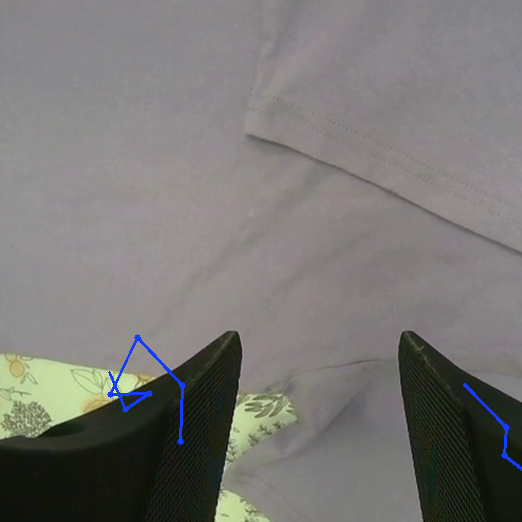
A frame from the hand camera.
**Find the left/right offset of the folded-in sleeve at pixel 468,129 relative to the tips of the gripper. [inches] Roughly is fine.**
Best guess: 3 inches to the right.

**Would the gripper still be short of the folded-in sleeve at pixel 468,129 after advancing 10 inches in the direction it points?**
No.

